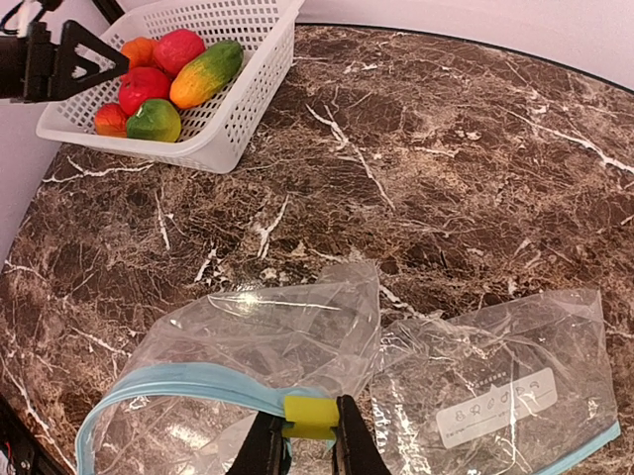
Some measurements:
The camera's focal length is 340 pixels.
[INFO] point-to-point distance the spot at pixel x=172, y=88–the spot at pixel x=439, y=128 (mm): 324
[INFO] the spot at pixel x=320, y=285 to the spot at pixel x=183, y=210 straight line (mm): 183
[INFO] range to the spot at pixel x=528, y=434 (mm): 211
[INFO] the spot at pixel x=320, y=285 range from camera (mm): 294
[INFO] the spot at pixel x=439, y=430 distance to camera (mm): 233
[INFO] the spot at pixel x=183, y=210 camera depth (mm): 367
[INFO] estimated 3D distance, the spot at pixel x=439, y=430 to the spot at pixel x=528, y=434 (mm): 82
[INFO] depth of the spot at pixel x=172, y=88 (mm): 380
